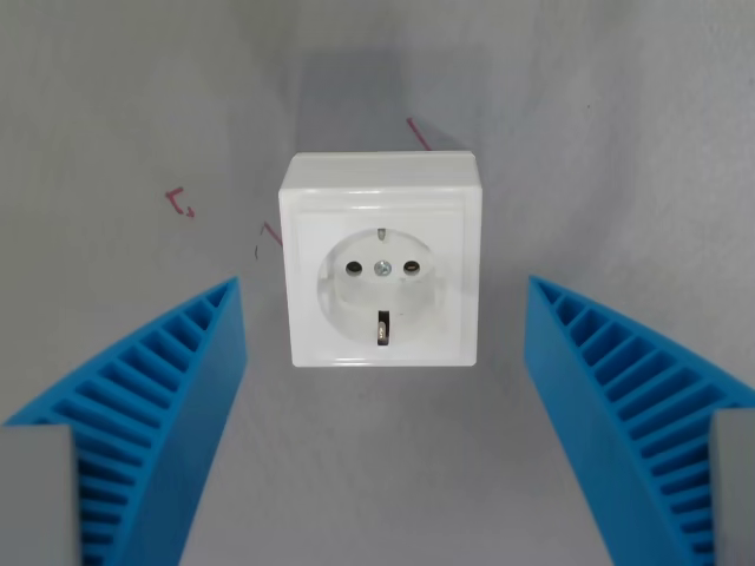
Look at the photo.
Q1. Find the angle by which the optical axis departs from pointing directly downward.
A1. 23 deg

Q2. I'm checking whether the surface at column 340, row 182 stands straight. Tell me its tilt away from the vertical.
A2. 2 deg

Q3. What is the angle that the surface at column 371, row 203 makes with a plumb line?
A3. 77 deg

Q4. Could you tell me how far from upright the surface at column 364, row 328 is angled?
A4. 23 deg

